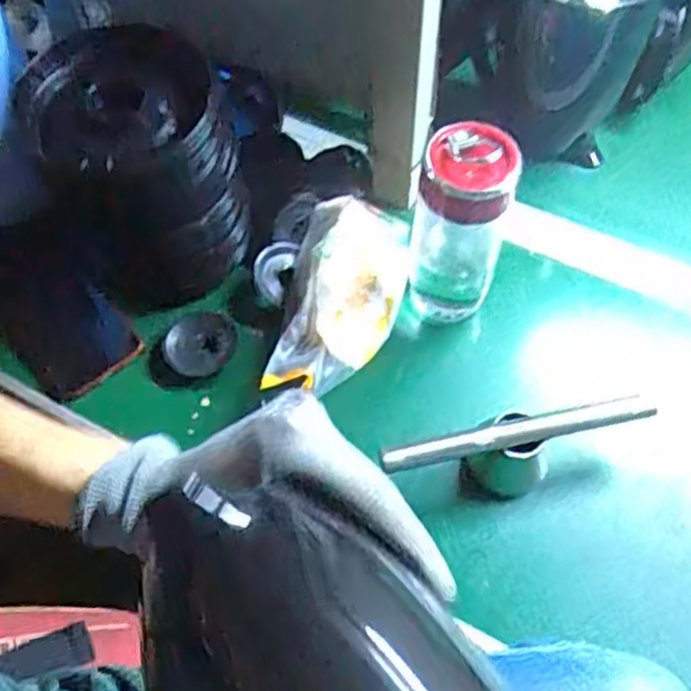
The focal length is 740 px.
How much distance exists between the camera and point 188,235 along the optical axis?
63.2 cm

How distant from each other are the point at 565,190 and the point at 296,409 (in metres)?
0.555

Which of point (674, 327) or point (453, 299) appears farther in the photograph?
point (674, 327)

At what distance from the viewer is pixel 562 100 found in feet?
2.283

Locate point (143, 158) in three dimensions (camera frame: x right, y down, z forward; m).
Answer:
(-0.151, -0.140, 0.553)

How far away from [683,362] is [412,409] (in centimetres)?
38.9

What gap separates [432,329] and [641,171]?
0.992 feet

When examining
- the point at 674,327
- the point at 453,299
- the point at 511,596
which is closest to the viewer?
the point at 511,596

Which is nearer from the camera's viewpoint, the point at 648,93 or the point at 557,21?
the point at 557,21

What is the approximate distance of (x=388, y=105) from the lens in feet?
2.296

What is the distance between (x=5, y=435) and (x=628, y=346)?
0.732m

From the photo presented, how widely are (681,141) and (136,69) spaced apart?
0.531 m

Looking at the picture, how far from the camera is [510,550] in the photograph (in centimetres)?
54.2

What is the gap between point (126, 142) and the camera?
537 mm

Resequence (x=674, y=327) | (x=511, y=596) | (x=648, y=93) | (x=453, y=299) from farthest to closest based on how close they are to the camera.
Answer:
(x=674, y=327) > (x=648, y=93) > (x=453, y=299) > (x=511, y=596)

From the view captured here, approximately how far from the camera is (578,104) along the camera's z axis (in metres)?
0.694

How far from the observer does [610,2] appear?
603 millimetres

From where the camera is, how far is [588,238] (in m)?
0.798

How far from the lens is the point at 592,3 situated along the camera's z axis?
1.981 feet

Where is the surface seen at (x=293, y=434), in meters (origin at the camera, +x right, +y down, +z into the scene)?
(-0.020, 0.034, 0.285)

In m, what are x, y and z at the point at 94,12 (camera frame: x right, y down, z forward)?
(-0.191, -0.254, 0.562)

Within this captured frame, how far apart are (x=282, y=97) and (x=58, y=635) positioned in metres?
0.502
